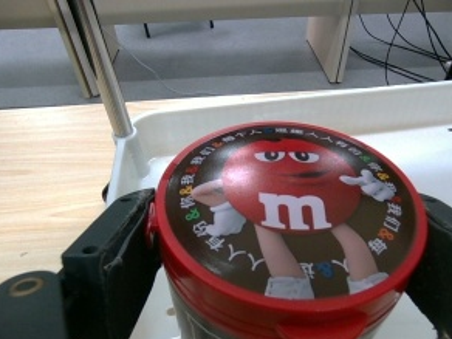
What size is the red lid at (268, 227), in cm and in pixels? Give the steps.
Actual size: about 5.6 cm
Edges: (159, 191), (408, 274)
Size in pixels = sqrt((408 - 159)^2 + (274 - 191)^2) = 262 px
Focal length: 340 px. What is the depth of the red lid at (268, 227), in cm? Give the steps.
Distance from the camera = focal length * actual size / size in pixels = 340 * 5.6 / 262 = 7.3 cm
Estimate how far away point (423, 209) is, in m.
0.08
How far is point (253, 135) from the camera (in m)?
0.10
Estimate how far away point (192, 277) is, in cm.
6.4
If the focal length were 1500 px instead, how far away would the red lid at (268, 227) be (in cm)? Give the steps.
Distance from the camera = focal length * actual size / size in pixels = 1500 * 5.6 / 262 = 32.1 cm
